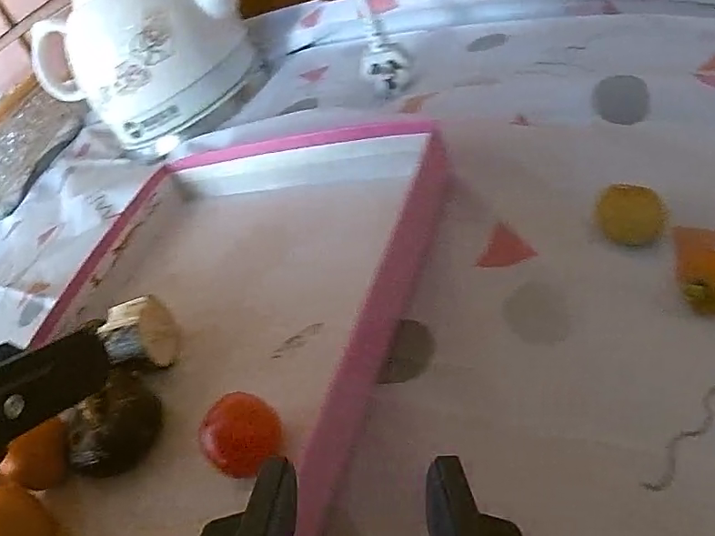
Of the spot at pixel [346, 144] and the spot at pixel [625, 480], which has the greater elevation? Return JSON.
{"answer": "spot at pixel [346, 144]"}
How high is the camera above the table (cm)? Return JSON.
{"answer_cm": 16.5}
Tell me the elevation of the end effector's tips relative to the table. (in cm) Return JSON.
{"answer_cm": 4.8}
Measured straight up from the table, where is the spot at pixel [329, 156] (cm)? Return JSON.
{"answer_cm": 1.6}
